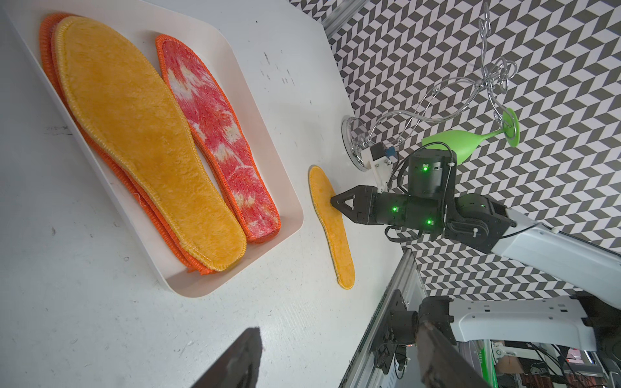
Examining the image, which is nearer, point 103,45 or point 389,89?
point 103,45

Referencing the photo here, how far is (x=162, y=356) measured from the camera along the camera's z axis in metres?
0.20

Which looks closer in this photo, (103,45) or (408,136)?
(103,45)

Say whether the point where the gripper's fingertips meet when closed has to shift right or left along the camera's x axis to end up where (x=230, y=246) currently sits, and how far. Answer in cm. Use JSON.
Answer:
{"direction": "left", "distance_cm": 11.1}

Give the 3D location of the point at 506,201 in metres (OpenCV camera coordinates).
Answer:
(0.509, -0.013, 0.619)

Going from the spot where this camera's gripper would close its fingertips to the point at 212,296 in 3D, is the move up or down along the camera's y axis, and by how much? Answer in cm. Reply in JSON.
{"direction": "down", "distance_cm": 4.7}

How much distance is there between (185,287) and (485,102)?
0.75 meters

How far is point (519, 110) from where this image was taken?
547mm

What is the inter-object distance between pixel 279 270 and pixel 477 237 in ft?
0.96

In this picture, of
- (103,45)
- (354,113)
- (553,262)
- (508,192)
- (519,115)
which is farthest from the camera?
(354,113)

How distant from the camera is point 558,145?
0.53 m

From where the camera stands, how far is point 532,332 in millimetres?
335

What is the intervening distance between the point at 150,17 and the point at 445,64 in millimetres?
653

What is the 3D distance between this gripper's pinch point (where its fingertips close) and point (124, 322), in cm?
20.7

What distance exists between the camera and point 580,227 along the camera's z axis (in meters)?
0.56

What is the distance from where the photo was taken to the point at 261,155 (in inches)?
13.29

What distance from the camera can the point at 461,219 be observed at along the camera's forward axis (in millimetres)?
316

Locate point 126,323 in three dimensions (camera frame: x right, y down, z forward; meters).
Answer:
(-0.177, 0.097, 0.191)

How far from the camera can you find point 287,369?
29.8 centimetres

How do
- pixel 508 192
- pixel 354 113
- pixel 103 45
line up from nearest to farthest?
pixel 103 45 < pixel 508 192 < pixel 354 113

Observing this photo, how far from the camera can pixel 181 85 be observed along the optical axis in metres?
0.25

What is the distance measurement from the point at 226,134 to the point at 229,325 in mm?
225

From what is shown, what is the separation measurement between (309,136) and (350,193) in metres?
0.16

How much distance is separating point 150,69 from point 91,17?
49 mm

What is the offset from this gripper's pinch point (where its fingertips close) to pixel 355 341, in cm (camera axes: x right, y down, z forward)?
(5.7, 20.0, 33.2)

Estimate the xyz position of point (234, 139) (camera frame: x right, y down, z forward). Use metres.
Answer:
(-0.126, -0.086, 0.298)

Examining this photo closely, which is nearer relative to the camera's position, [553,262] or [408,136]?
[553,262]
